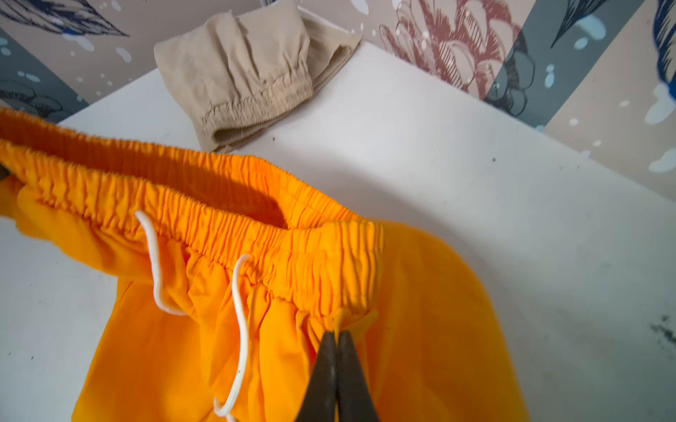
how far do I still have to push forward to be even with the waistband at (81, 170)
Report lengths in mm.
77
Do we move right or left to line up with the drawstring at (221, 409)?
left
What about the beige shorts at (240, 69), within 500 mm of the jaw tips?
Yep
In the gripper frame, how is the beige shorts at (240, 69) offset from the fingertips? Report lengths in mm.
left: 138; up: 100; forward: 339
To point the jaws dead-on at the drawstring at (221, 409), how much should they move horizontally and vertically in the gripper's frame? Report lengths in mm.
left: 74; down: 92
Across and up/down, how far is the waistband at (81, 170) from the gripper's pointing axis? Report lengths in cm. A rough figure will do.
left: 15; up: 4
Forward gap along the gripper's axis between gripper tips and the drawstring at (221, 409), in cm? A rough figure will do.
2
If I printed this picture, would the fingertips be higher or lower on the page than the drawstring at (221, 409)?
Higher
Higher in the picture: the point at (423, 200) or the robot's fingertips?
The point at (423, 200)
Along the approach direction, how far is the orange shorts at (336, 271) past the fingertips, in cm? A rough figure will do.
3
